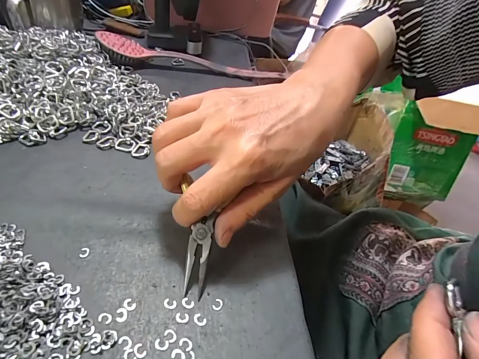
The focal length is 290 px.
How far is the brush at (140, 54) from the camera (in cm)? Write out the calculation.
Edges: (95, 36), (282, 80)
Actual span across the line of sight ~ 32.2 cm
Span in the image = sqrt((282 - 95)**2 + (80 - 36)**2) = 192 px
Distance = focal length * actual span / span in the image = 290 * 32.2 / 192 = 48.6 cm
